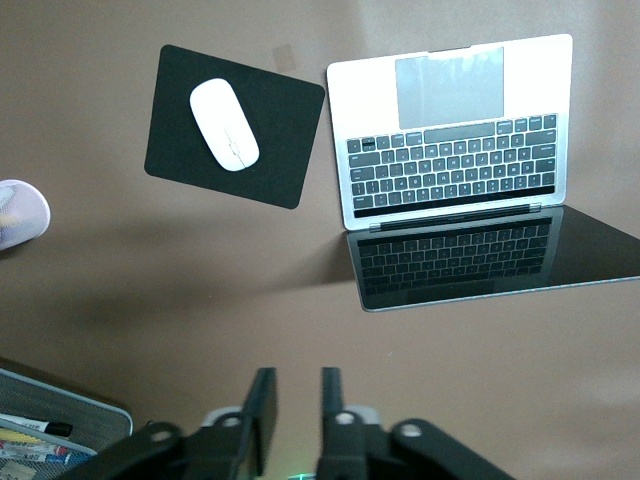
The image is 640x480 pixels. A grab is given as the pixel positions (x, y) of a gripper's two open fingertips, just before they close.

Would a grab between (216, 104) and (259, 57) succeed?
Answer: No

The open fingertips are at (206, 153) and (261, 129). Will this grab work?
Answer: Yes

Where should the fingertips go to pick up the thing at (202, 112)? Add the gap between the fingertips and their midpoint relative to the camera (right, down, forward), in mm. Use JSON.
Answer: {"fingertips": [[199, 139], [254, 113]], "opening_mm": 77, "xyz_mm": [-121, -148, 487]}

